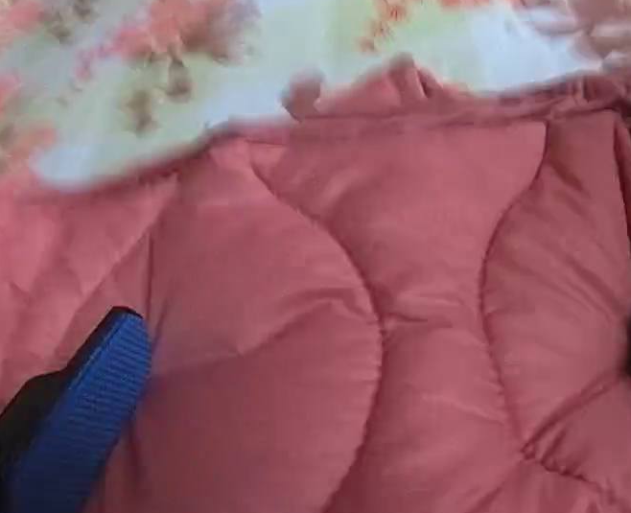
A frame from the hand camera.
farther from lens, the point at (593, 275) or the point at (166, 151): the point at (166, 151)
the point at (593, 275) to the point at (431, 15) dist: 158 millimetres
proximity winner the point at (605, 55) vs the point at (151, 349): the point at (151, 349)
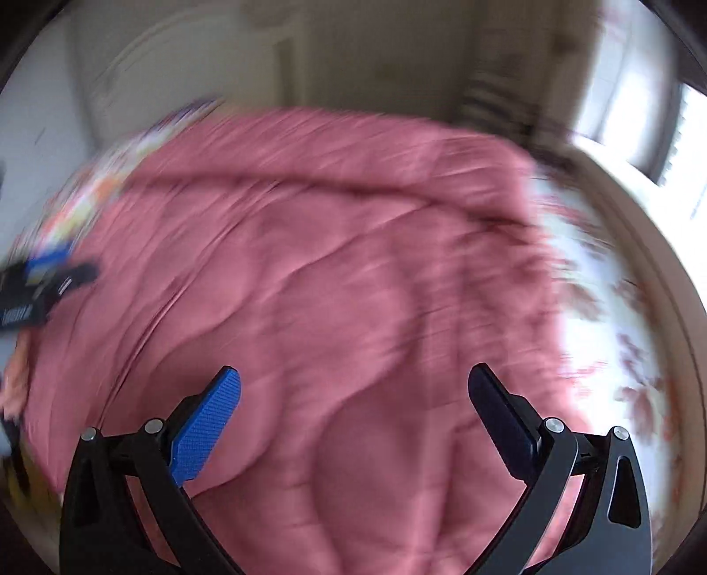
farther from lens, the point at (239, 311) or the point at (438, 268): the point at (438, 268)
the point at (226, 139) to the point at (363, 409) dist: 299 millimetres
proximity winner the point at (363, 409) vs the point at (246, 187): the point at (363, 409)
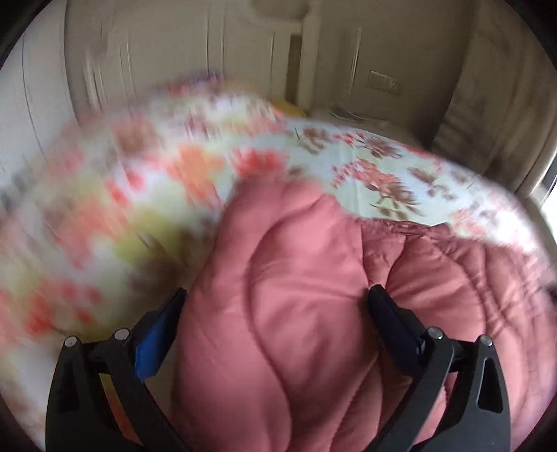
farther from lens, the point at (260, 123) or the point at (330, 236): the point at (260, 123)
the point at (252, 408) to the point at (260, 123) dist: 363 millimetres
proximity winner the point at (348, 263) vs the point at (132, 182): the point at (348, 263)
